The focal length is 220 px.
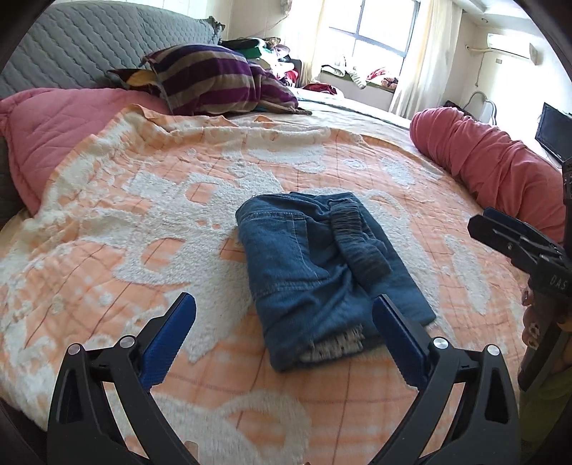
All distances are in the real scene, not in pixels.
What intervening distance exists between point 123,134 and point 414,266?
593 millimetres

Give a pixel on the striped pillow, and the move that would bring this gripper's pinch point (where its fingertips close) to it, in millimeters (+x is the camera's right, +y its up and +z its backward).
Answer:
(222, 82), offset (-177, 478, -374)

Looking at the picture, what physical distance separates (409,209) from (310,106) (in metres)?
0.814

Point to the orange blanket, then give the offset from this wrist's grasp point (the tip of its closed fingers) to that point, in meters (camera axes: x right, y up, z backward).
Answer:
(107, 258), offset (-0.214, 0.008, -0.073)

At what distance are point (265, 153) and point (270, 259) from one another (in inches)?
13.12

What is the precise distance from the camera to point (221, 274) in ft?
0.734

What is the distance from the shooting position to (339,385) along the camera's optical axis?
0.151 metres

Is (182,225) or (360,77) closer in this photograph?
(182,225)

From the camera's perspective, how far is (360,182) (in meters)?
0.421

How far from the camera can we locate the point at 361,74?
7.320 feet

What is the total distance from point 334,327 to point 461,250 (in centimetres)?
36.0

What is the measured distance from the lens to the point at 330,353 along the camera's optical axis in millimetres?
159

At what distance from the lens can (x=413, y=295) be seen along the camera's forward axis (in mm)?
209

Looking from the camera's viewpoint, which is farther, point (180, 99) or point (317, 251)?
point (180, 99)

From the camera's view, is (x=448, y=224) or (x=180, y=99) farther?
(x=180, y=99)

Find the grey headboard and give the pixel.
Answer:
(72, 43)

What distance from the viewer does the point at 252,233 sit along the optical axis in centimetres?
21.4

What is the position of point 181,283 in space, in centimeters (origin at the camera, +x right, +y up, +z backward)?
(-10.5, -4.9, -20.7)

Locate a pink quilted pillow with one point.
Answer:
(47, 132)

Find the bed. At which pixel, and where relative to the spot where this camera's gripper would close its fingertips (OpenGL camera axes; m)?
(358, 107), offset (0.471, 0.843, -1.028)

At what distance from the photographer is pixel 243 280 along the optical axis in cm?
22.3

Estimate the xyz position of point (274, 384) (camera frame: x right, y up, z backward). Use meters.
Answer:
(-0.008, -0.119, -0.147)

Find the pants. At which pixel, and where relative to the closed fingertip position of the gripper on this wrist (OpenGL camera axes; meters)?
[322, 265], offset (0.036, 0.008, -0.069)
